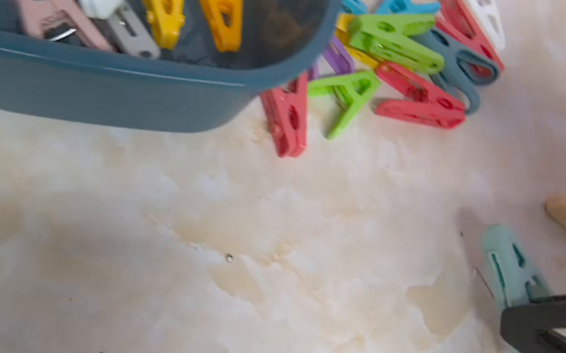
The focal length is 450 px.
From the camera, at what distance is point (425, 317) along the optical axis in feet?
0.779

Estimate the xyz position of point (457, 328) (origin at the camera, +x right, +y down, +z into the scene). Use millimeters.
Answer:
(89, 76, 245)

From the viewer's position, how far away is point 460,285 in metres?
0.255

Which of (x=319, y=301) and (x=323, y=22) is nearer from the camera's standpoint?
(x=323, y=22)

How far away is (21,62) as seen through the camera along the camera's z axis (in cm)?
12.2

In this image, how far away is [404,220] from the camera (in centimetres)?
25.2

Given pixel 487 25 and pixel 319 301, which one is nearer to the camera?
pixel 319 301

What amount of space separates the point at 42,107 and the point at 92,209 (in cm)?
4.2

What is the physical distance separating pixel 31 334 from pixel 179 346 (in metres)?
0.058

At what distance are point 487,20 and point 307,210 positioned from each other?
181mm

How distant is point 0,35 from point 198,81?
0.186ft

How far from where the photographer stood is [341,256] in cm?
22.5

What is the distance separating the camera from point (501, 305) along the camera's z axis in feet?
0.843

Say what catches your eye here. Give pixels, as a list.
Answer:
- box wall (108, 85)

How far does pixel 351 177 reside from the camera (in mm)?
244

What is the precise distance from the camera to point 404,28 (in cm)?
27.1

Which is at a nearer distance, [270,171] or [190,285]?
[190,285]

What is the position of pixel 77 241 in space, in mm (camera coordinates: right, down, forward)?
(-83, 25, 168)
